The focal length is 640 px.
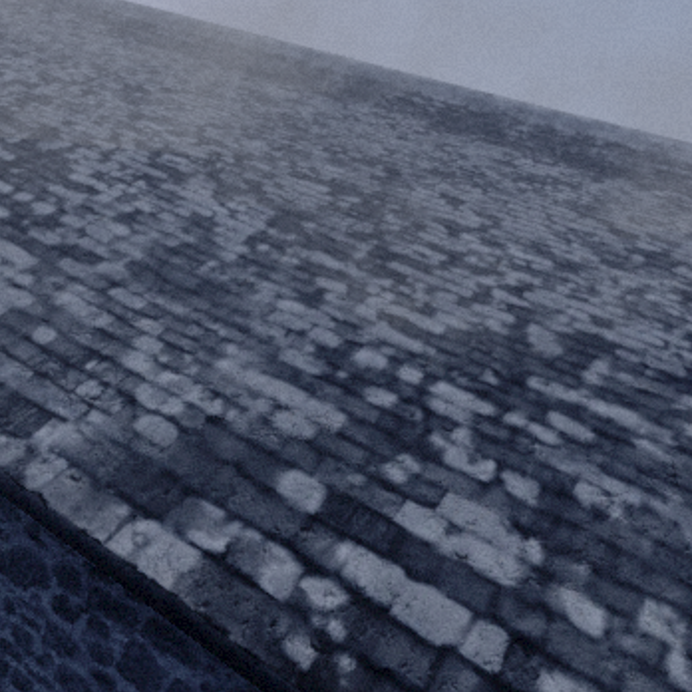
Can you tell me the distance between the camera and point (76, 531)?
3895 millimetres

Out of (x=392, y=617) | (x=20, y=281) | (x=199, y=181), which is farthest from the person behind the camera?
(x=199, y=181)

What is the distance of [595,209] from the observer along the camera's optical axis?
8.23m

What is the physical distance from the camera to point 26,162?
23.9ft

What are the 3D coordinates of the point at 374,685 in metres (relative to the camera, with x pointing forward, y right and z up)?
(3.53, 0.13, -1.81)

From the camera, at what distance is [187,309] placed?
5.68m

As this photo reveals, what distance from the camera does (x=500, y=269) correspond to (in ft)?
22.6

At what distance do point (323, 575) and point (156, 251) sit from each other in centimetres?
380

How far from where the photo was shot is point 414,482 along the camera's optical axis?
4559 millimetres

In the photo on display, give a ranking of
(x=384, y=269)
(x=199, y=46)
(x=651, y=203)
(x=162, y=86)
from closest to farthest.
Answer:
1. (x=384, y=269)
2. (x=651, y=203)
3. (x=162, y=86)
4. (x=199, y=46)

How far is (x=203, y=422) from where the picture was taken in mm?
4672

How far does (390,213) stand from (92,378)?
13.5 ft

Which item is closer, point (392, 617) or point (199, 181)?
point (392, 617)

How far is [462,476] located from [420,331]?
1.62 metres

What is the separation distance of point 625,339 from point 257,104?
252 inches

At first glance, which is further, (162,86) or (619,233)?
(162,86)

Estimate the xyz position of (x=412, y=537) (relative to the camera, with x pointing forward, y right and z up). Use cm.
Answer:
(424, 40, -122)

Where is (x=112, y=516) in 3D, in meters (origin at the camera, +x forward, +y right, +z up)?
(3.98, -1.52, -1.10)

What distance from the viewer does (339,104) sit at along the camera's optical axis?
1013cm

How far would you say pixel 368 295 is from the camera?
20.4 ft

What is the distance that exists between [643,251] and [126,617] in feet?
21.3

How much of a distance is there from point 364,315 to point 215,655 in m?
3.25

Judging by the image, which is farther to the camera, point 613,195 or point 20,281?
point 613,195
